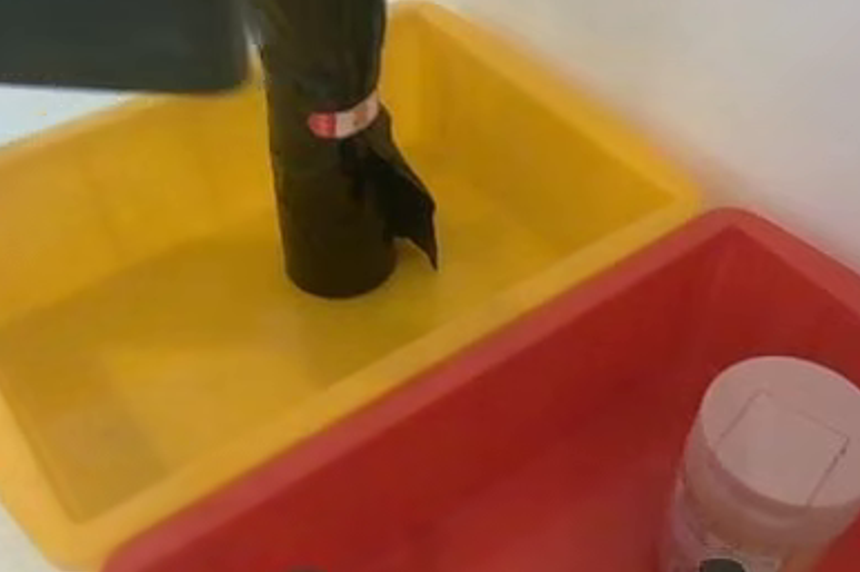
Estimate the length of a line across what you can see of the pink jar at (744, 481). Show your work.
Actual size: about 4.5 cm
Edges: (685, 460), (853, 522)
Apparent size = sqrt((853 - 685)^2 + (522 - 460)^2) = 179 px
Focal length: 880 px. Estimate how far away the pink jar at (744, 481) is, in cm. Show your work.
Depth = focal length * actual size / apparent size = 880 * 4.5 / 179 = 22.1 cm
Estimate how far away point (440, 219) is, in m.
0.40
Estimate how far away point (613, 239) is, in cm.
29.5
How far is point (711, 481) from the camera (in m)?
0.23
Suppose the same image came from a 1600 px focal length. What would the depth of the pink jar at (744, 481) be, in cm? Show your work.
Depth = focal length * actual size / apparent size = 1600 * 4.5 / 179 = 40.2 cm
